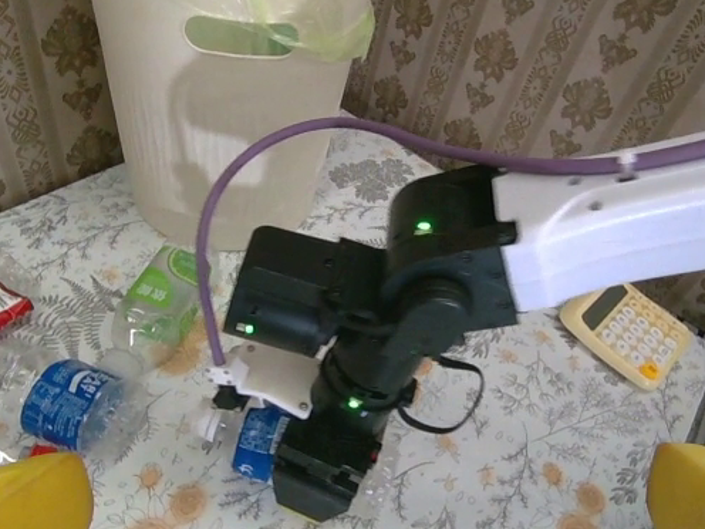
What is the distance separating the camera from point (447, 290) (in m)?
0.258

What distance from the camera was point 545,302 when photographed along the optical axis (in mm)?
266

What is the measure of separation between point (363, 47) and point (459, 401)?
1.166ft

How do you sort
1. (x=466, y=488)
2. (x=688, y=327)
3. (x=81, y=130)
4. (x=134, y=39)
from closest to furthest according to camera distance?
(x=134, y=39) → (x=466, y=488) → (x=81, y=130) → (x=688, y=327)

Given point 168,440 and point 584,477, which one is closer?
point 168,440

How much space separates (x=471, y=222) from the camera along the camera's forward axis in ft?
0.869

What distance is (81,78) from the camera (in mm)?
604

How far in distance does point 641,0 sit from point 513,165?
1.624 feet

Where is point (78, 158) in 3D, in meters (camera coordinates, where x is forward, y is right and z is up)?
(0.658, -0.325, 0.126)

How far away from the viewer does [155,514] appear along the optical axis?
426 millimetres

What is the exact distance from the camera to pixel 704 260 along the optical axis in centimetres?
24.5

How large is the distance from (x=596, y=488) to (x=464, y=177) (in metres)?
0.383

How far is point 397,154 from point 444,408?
1.388 feet

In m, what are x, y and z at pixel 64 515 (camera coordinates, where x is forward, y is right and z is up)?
(0.088, -0.046, -0.040)

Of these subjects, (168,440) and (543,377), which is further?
(543,377)

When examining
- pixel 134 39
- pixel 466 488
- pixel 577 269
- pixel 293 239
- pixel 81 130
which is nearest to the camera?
pixel 577 269

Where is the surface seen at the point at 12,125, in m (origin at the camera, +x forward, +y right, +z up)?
(0.570, -0.351, 0.143)

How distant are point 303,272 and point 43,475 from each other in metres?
0.221

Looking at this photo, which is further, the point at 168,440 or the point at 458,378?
the point at 458,378

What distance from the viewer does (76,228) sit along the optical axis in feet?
1.999

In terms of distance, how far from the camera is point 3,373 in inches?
16.84

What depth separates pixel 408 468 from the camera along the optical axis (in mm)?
492

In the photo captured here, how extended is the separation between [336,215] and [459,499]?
371 millimetres
